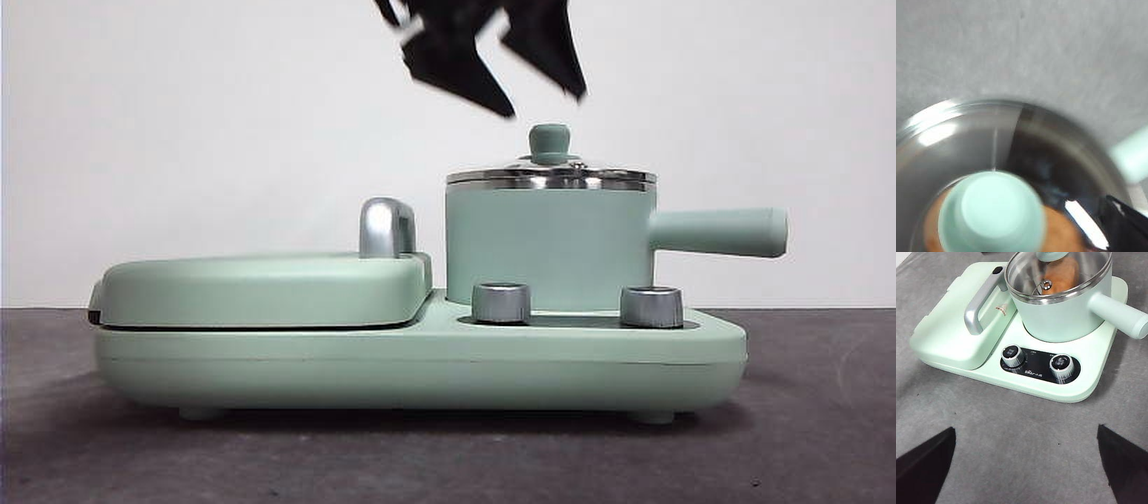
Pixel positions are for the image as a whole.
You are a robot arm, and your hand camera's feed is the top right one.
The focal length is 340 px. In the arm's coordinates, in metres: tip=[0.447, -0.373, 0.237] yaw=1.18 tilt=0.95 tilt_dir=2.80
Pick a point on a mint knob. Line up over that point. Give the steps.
Mint knob: at (992, 224)
Spot straight below the gripper: (996, 219)
Gap right in the image: about -0.002 m
Gap up in the image: about -0.002 m
Image right, in the arm's axes = (cos(yaw), sin(yaw)) = (cos(1.18), sin(1.18)) = (0.381, 0.925)
Image up, in the arm's axes = (-sin(yaw), cos(yaw)) = (-0.925, 0.381)
Move = gap right * image right + gap up * image up = -0.002 * (0.381, 0.925) + (-0.002) * (-0.925, 0.381) = (0.001, -0.003) m
Goal = tip + move = (0.447, -0.373) + (0.001, -0.003) = (0.448, -0.376) m
Distance to move = sqrt(0.001^2 + (-0.003)^2) = 0.003 m
Already lined up (within 0.02 m)? 0.003 < 0.02, so yes
